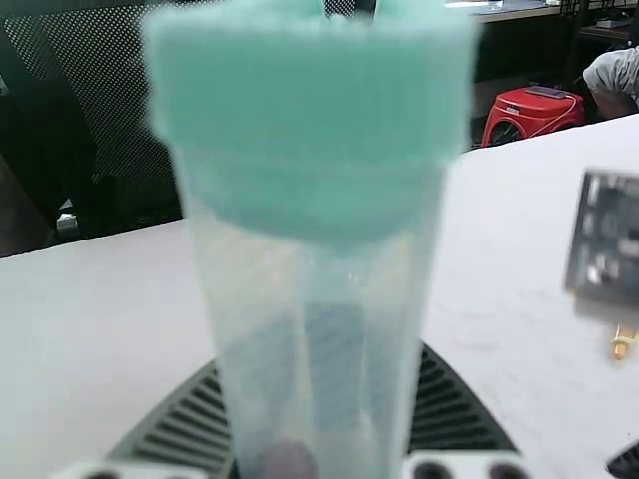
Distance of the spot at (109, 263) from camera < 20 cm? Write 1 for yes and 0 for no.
0

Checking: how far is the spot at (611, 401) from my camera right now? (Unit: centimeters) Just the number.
23.1

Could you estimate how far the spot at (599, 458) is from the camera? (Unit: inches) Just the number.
8.2

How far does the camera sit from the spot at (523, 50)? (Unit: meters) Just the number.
2.013

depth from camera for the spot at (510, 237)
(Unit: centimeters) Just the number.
35.9

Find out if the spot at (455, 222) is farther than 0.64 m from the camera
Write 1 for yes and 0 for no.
0

